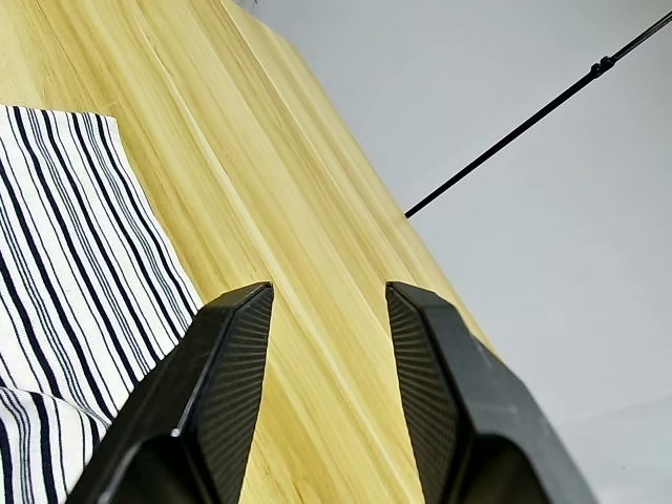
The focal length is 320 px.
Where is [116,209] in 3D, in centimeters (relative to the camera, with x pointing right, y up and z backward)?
(-15.9, 4.4, -23.1)

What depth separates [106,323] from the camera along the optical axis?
0.611ft

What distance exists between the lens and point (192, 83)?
1.278 feet

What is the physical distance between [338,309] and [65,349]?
0.25 meters

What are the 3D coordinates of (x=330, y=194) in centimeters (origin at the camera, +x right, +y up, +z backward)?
(-0.8, 12.2, -51.7)

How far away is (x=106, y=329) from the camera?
0.607 feet

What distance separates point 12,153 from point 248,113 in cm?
30.9

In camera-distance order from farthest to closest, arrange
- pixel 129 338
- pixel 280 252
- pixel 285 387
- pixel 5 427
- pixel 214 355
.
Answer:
pixel 280 252, pixel 285 387, pixel 129 338, pixel 5 427, pixel 214 355

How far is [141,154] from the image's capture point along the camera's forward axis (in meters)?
0.28

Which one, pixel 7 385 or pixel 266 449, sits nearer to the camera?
pixel 7 385

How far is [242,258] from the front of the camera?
29.7 cm

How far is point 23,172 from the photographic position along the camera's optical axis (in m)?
0.20

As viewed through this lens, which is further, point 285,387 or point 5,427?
point 285,387

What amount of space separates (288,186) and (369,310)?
19.8cm

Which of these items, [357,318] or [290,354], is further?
[357,318]

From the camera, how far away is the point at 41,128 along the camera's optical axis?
0.721 ft

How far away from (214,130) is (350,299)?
256 millimetres

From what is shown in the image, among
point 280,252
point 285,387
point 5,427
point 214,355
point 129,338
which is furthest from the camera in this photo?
point 280,252

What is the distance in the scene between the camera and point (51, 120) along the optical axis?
22.9 centimetres

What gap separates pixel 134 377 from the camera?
0.18 m

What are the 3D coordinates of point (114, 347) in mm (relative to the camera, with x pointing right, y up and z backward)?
(-126, -44, -183)

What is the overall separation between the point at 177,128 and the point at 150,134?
39mm

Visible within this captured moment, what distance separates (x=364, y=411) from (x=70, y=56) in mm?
415
